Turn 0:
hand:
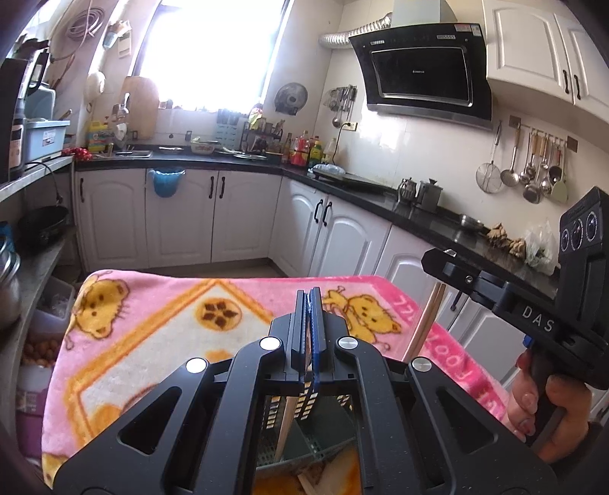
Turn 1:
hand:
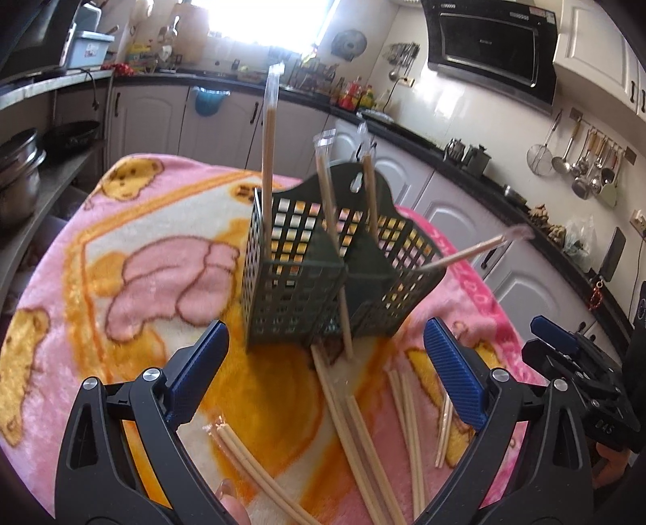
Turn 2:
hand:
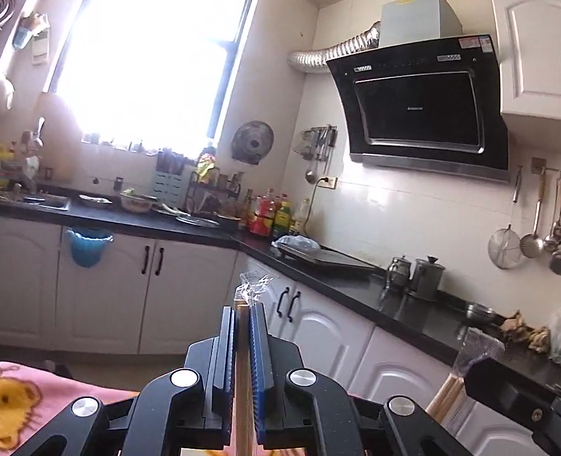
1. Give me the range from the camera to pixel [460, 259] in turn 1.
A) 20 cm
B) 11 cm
A
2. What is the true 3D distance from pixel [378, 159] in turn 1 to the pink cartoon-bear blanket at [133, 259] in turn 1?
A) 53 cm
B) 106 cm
B
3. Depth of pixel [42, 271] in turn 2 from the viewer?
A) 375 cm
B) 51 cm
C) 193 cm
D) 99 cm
D
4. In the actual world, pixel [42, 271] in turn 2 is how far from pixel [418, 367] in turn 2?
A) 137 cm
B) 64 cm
A
